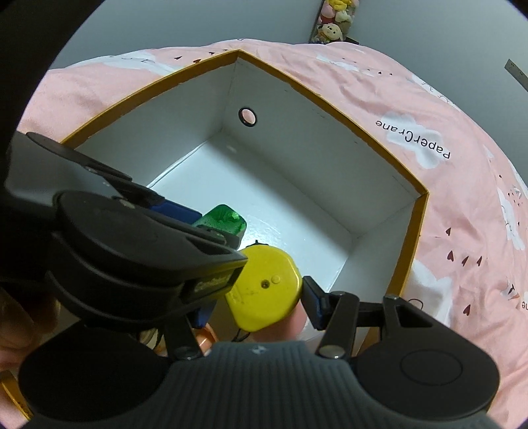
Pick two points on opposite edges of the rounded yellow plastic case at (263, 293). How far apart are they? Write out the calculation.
True size ≈ 5.0 cm
Edge pixels: (250, 332), (279, 248)
Size in the image = sqrt((279 - 250)^2 + (332 - 248)^2) = 89 px
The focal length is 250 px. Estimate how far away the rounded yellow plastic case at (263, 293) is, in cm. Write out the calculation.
Distance = focal length * true size / size in the image = 250 * 5.0 / 89 = 14.0 cm
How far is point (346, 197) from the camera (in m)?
0.241
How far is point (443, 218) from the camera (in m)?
0.332
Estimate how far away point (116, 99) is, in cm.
20.0
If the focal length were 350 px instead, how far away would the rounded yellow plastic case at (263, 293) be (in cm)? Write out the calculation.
Distance = focal length * true size / size in the image = 350 * 5.0 / 89 = 19.7 cm
